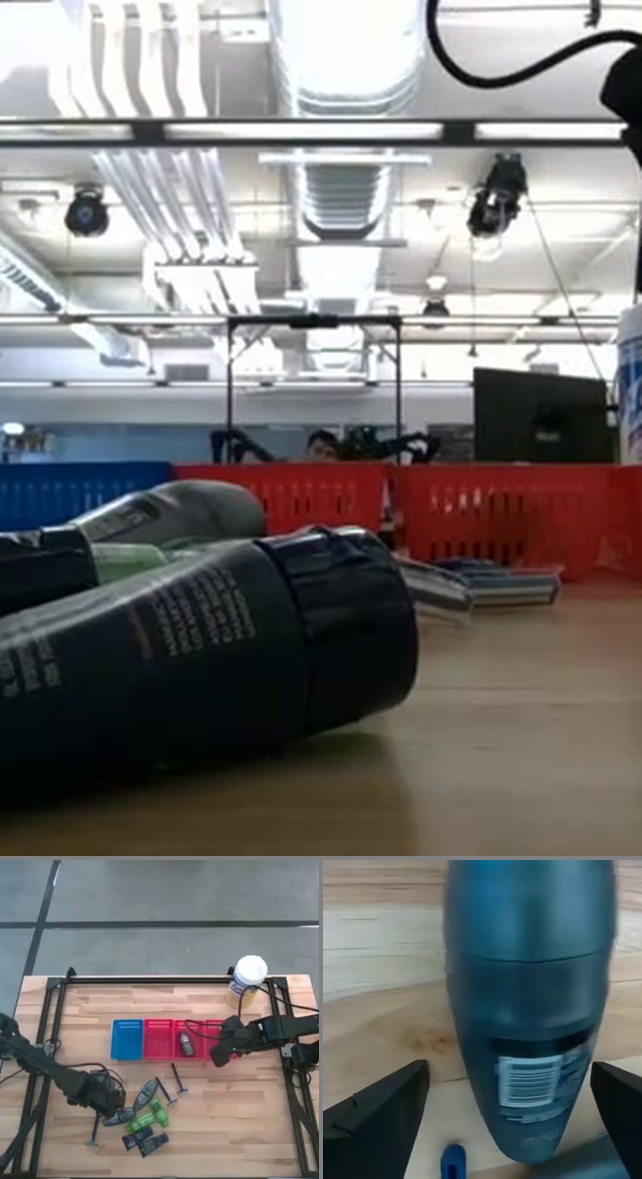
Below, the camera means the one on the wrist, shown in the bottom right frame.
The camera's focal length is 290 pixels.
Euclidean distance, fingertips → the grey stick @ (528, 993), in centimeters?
~4.5cm
